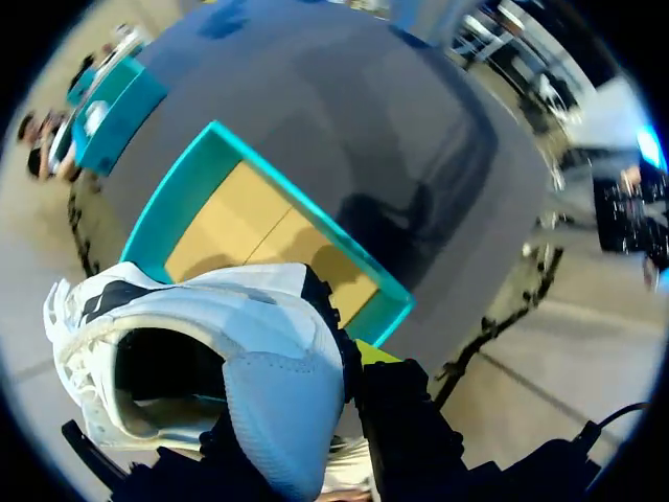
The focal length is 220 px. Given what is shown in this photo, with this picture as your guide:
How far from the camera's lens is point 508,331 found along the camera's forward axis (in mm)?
1065

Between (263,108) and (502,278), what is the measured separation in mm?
653

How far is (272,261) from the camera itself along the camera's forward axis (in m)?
0.379

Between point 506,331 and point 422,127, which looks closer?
point 422,127

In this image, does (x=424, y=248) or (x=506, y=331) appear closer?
(x=424, y=248)

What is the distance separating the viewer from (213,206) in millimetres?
374

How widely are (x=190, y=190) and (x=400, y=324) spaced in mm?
452

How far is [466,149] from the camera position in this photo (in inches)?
15.39

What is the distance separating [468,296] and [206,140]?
555mm

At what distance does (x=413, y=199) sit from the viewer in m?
0.389

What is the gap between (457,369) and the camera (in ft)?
3.596

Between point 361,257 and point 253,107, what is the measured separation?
403 mm

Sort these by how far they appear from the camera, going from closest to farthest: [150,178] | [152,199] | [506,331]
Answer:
1. [152,199]
2. [150,178]
3. [506,331]

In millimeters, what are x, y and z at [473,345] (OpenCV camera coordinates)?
(932, 594, 1164)

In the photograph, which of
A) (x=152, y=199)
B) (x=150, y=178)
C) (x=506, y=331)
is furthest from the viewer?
(x=506, y=331)

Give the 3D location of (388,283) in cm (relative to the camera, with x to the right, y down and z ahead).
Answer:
(6.9, 3.4, 26.6)

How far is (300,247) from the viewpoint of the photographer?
0.380 metres

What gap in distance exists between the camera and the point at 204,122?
0.375m

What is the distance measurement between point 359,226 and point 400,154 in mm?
171

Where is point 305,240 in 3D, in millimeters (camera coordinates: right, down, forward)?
(-46, -28, 380)

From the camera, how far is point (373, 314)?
32.1 cm

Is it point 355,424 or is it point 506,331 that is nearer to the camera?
point 355,424

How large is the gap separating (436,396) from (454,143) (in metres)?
1.537
